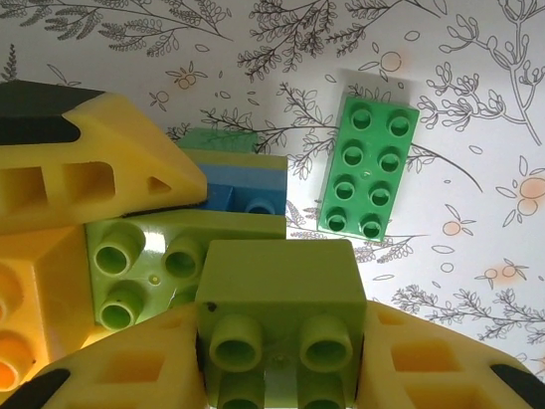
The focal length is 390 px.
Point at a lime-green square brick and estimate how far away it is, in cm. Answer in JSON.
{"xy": [282, 304], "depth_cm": 7.2}
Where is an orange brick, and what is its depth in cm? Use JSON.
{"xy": [22, 291], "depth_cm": 7.5}
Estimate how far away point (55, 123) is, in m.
0.08
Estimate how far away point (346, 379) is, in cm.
7.5
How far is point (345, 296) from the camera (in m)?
0.07
